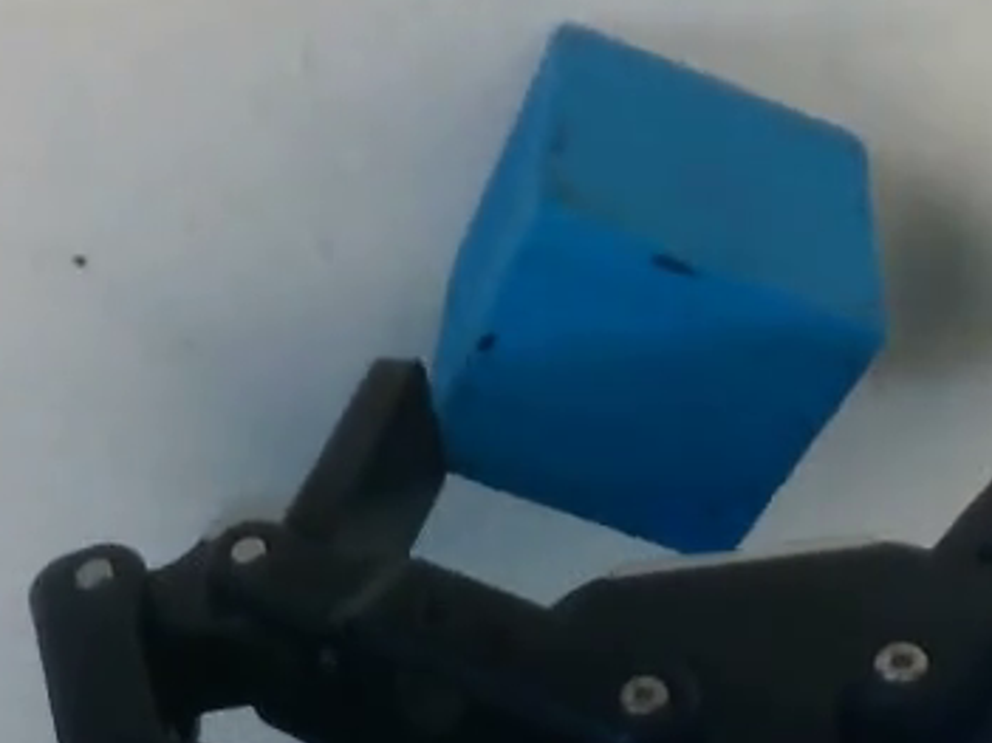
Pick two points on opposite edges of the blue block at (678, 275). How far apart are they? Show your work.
Real span ≈ 6.5 cm
Edge pixels: (583, 515), (751, 95)
Apparent span = √((751 - 583)² + (515 - 95)²) = 452 px
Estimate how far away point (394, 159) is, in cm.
27.0
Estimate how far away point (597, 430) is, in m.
0.24
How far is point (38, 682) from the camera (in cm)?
37.3
